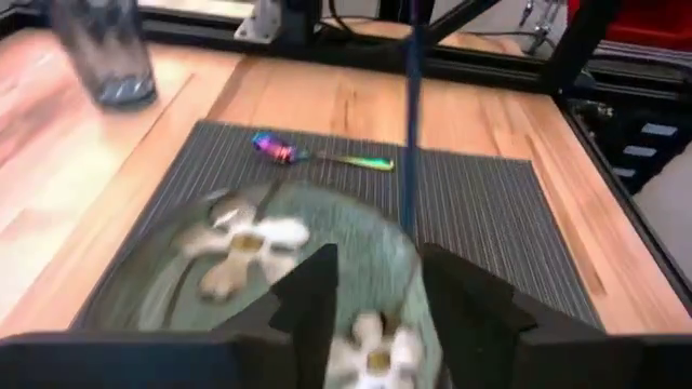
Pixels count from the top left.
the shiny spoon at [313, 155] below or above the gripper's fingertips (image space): above
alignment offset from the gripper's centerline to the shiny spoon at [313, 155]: 4.7 cm to the left, 2.4 cm down
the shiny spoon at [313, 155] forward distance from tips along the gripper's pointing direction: 25.0 cm
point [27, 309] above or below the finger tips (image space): below
